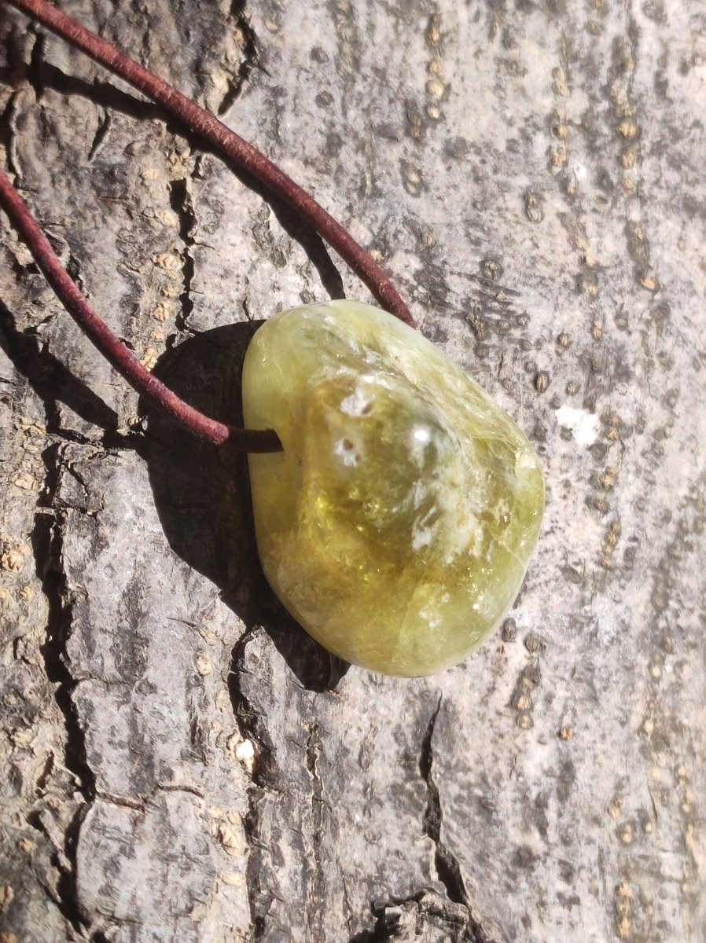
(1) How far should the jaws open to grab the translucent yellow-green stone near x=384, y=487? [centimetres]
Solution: 1.9 centimetres
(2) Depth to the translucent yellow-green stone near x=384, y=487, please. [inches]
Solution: 3.3 inches
